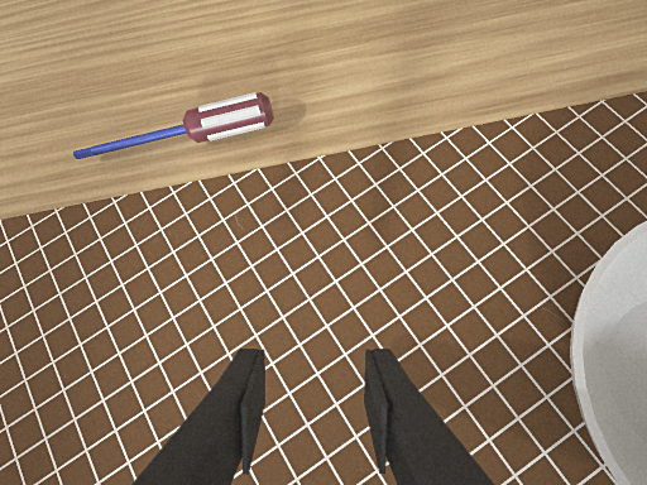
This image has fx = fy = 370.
The alignment correction needed for the screwdriver @ (202, 124) in the end effector's frame is 55 millimetres to the left and 91 millimetres up.
The alignment correction needed for pixel (308, 461) in the end effector's frame is 3 millimetres to the left and 48 millimetres down.
The alignment correction needed for pixel (416, 71) in the end effector's frame is 54 millimetres to the right and 122 millimetres up.
The alignment correction needed for pixel (0, 311) in the end effector's frame is 155 millimetres to the left and 1 millimetre up.
